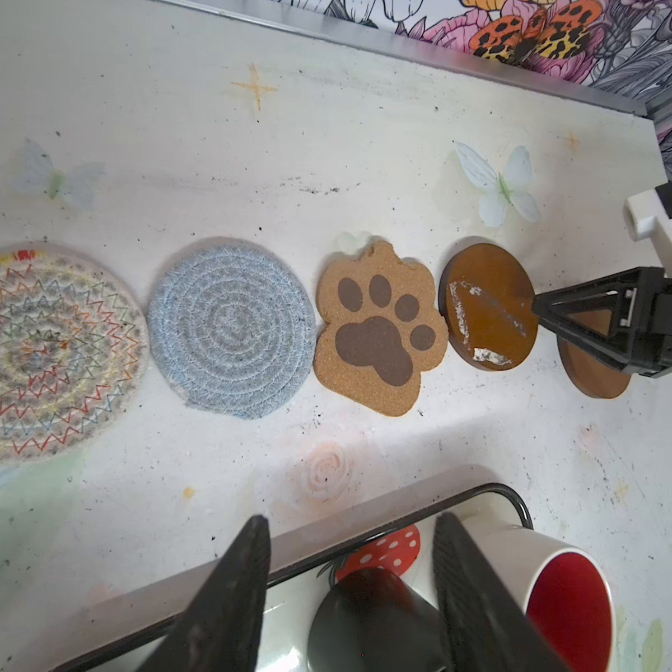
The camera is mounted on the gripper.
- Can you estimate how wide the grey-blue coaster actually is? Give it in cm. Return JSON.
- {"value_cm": 10.2}
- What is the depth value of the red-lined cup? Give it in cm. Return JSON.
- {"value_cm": 25.0}
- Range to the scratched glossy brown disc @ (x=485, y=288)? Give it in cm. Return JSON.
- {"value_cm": 33.6}
